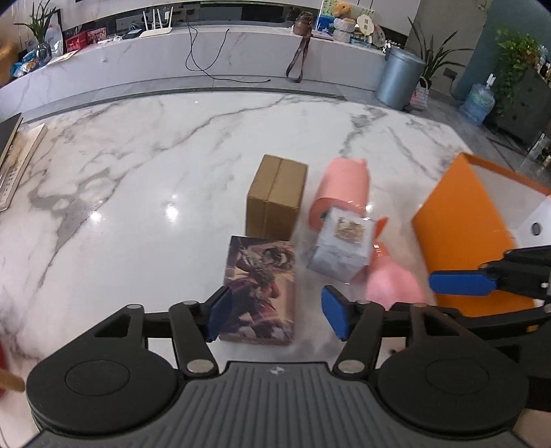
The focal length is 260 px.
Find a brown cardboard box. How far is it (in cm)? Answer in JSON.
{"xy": [274, 198], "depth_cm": 20.8}
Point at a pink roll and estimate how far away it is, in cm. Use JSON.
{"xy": [343, 187], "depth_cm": 23.6}
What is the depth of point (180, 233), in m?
0.24
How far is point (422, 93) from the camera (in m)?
1.48
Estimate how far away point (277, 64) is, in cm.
138.2
